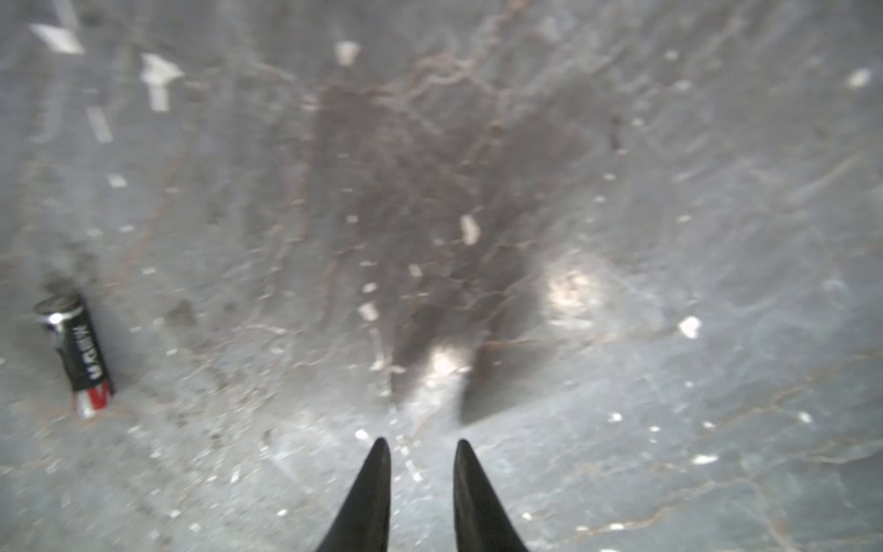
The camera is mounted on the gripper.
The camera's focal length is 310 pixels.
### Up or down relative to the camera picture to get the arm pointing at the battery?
Up

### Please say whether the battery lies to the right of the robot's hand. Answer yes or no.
No

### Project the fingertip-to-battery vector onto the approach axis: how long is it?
30 millimetres

